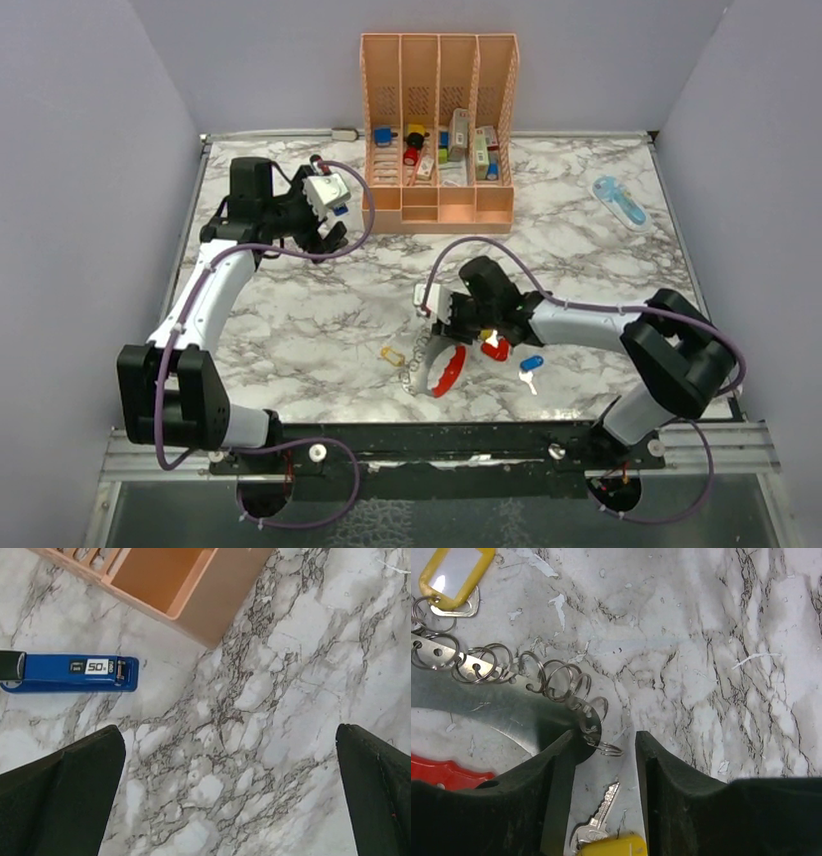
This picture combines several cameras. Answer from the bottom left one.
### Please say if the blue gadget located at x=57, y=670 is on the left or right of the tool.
Left, as far as I can tell.

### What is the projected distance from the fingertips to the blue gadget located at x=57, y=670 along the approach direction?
Close to 5.6 inches.

